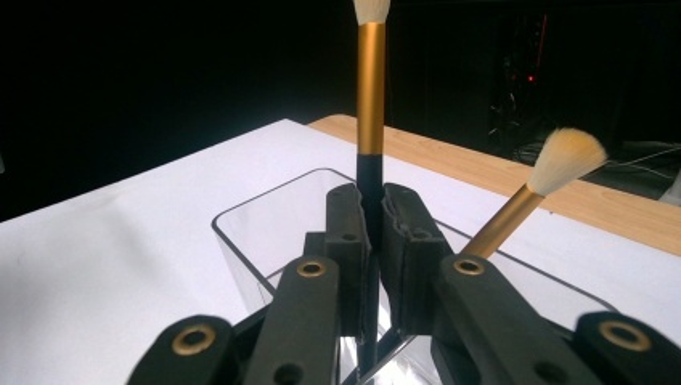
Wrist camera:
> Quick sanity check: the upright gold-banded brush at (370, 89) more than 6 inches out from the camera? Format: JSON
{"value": false}
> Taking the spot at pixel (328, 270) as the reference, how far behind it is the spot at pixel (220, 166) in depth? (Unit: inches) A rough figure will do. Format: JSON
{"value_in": 14}
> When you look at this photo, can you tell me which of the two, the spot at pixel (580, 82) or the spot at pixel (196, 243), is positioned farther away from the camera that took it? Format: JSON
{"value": "spot at pixel (580, 82)"}
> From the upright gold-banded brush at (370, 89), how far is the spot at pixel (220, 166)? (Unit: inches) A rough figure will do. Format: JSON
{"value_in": 15}
